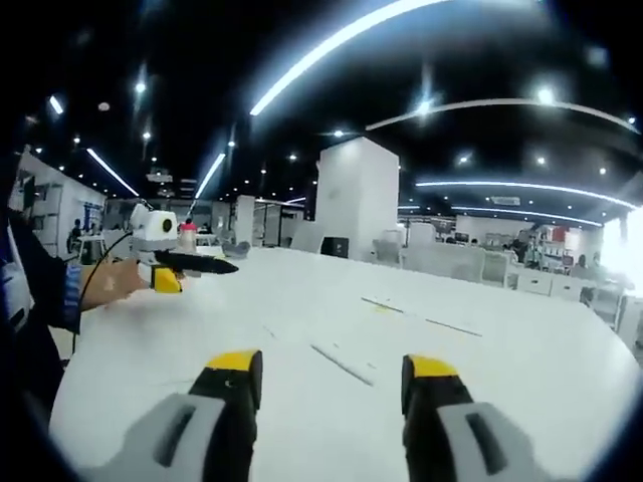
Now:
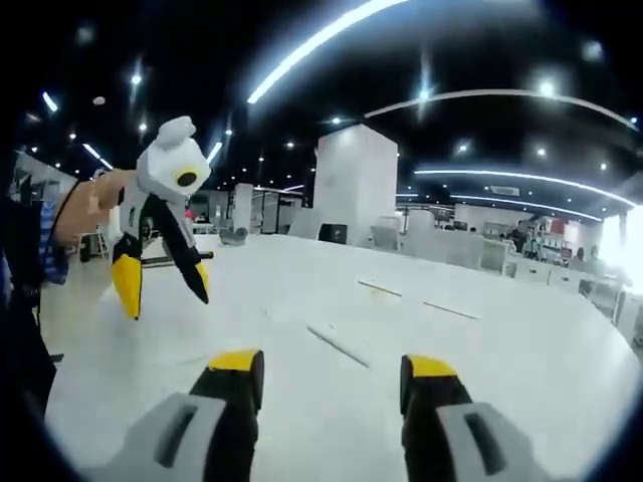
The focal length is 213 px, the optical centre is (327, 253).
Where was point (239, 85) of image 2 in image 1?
[243, 96]
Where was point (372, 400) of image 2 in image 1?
[375, 417]
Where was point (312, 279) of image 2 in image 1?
[315, 295]
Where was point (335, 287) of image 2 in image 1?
[338, 304]
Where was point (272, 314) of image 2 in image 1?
[276, 332]
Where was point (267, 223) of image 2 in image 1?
[269, 235]
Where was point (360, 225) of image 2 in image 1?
[362, 238]
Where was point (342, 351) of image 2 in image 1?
[345, 370]
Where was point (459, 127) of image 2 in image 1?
[459, 137]
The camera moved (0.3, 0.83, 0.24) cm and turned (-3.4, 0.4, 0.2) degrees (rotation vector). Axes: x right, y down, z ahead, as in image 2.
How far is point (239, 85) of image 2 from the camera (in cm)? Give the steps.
In image 1: (243, 96)
Lens distortion: too large to triangulate
Depth ≈ 197.9 cm
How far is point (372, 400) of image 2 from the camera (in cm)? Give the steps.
In image 1: (375, 417)
Lens distortion: too large to triangulate
Depth ≈ 13.1 cm
